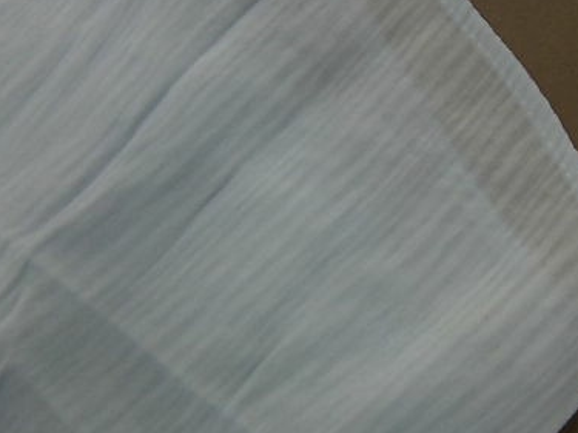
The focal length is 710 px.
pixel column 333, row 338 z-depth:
20.0 centimetres.
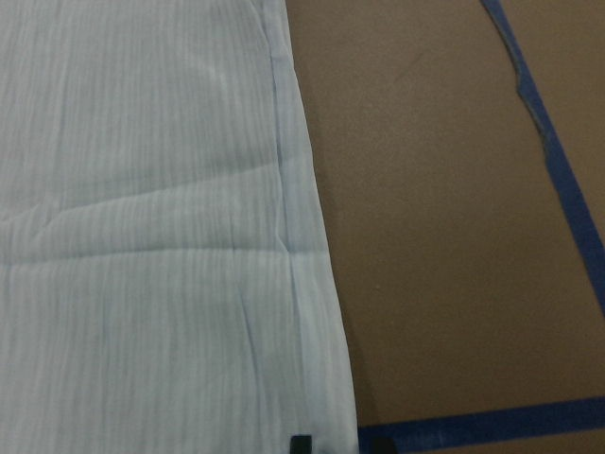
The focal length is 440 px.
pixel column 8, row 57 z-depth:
25.8 centimetres.
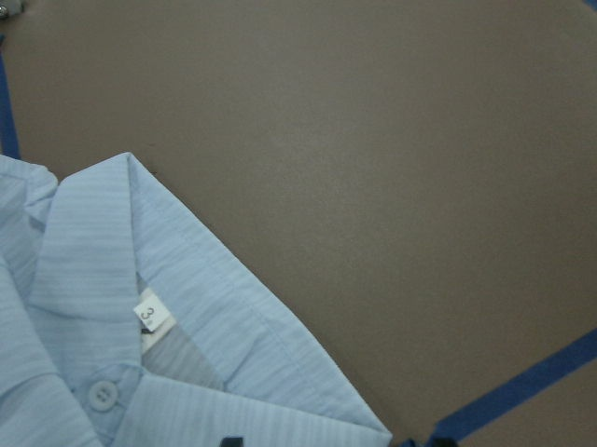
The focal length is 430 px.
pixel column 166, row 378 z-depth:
18.6 centimetres.
